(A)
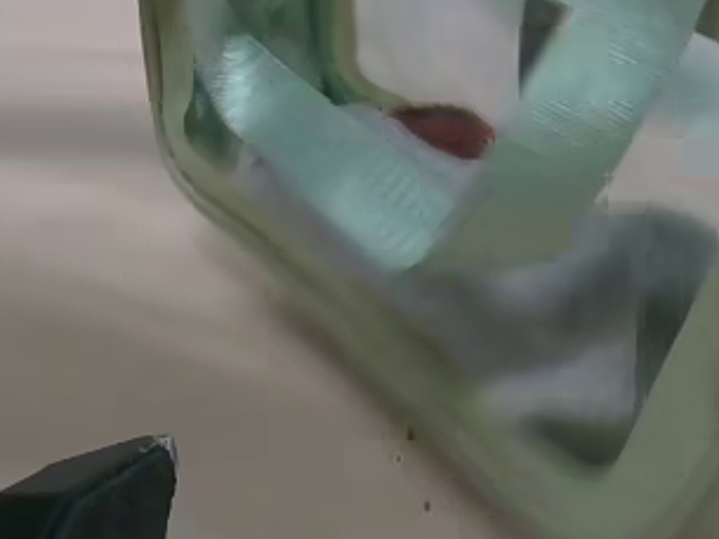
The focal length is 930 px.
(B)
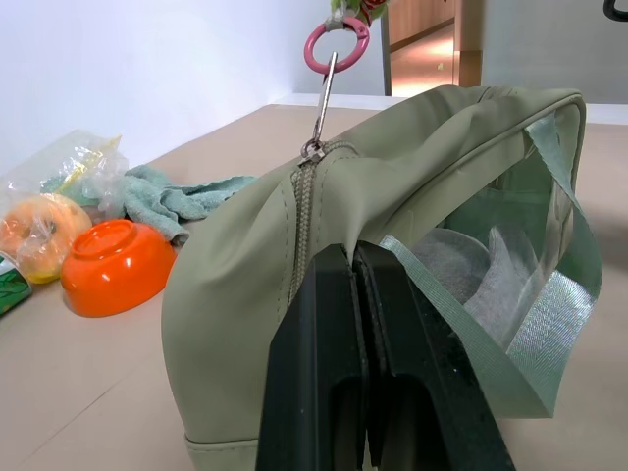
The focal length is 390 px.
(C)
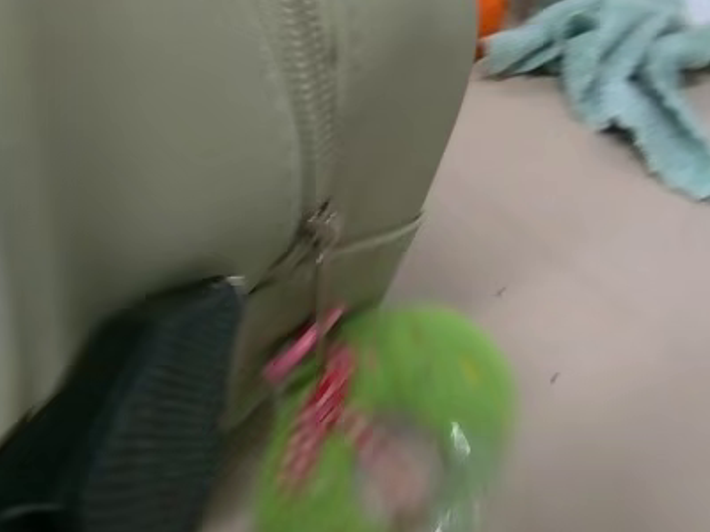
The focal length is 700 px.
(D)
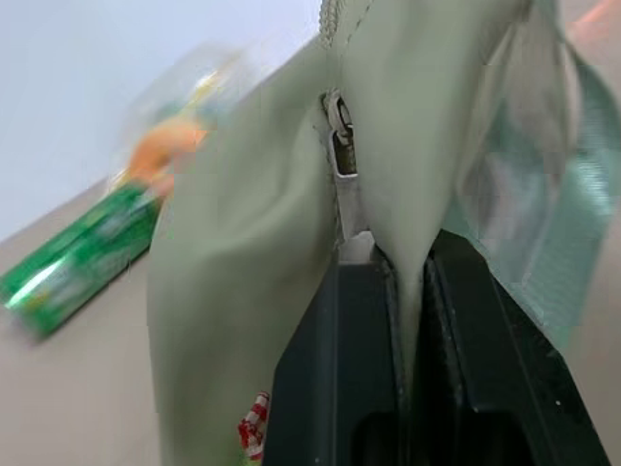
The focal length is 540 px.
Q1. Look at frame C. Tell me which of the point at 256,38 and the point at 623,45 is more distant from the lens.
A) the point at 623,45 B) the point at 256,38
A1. A

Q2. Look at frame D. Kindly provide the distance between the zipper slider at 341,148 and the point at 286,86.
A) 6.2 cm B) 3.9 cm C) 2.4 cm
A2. C

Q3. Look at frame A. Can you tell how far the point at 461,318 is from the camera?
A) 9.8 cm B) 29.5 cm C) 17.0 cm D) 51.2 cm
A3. B

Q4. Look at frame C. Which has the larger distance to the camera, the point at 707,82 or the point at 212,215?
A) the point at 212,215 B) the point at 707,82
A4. B

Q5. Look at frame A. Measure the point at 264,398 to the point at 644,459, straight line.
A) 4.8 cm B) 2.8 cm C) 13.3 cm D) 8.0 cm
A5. C

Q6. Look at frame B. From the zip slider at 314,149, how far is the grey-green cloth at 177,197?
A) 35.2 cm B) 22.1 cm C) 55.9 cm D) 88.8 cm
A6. A

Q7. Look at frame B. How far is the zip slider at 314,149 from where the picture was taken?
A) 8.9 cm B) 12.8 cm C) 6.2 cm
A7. B

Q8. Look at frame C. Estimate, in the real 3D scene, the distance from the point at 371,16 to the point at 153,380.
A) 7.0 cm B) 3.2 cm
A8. A

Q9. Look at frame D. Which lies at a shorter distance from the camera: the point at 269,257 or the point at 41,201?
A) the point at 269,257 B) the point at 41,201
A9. A

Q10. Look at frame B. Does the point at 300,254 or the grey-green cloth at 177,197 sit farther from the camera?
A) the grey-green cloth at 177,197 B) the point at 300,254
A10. A

